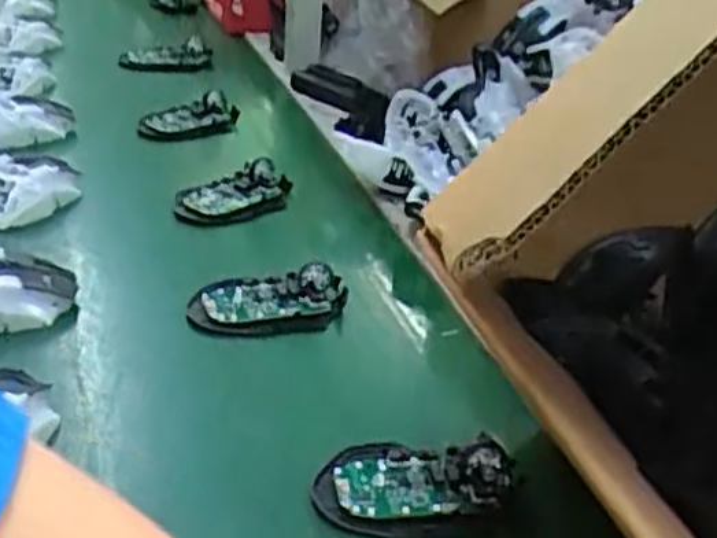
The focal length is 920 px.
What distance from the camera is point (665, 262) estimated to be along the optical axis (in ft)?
1.744

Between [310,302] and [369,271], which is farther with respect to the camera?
[369,271]

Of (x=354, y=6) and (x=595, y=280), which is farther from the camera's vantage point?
(x=354, y=6)

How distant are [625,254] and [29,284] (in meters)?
0.394

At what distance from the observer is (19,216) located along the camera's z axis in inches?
29.50

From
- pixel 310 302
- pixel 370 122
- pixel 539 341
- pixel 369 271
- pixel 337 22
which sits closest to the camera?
pixel 539 341

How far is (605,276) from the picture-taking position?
1.773 ft

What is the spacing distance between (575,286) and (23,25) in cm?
82.4

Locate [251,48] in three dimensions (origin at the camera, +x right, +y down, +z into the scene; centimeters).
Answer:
(-13.7, -28.1, 117.8)

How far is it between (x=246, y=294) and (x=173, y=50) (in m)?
0.550

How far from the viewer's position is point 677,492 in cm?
40.8

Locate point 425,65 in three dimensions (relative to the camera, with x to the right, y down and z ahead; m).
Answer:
(0.073, -0.222, 1.010)

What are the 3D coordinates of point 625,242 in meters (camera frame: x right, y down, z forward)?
(0.150, -0.015, 0.524)

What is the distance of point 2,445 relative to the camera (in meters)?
0.210

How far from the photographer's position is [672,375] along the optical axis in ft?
1.624

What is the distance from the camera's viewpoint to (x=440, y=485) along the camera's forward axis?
51.7 centimetres

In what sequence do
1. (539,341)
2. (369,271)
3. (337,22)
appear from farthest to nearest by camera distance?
(337,22) > (369,271) > (539,341)

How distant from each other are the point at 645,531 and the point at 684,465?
112 millimetres

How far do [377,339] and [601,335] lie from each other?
8.08 inches

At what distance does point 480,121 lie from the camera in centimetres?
78.0

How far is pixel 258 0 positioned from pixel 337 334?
661 mm

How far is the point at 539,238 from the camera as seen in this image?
0.521m

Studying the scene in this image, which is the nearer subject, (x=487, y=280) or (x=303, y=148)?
(x=487, y=280)
